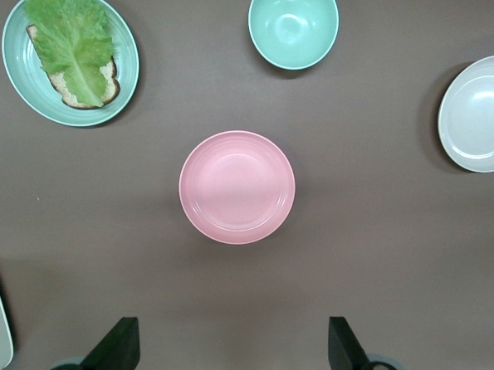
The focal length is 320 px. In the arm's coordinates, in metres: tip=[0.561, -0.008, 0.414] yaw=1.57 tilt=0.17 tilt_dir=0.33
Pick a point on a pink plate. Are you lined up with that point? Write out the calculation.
Pink plate: at (237, 184)
Going straight down, the gripper lands at: (235, 179)
Error right in the image ≈ 0.003 m
Error up in the image ≈ -0.009 m
Image right, in the arm's axes = (cos(yaw), sin(yaw)) = (cos(1.57), sin(1.57)) = (0.001, 1.000)
Image up, in the arm's axes = (-sin(yaw), cos(yaw)) = (-1.000, 0.001)
Move = error right × image right + error up × image up = 0.003 × (0.001, 1.000) + (-0.009) × (-1.000, 0.001) = (0.009, 0.003) m
Goal = tip + move = (0.561, -0.008) + (0.009, 0.003) = (0.570, -0.005) m
Length of the move = √(0.009² + 0.003²) = 0.009 m
Lined up (within 0.02 m)? 0.009 < 0.02, so yes
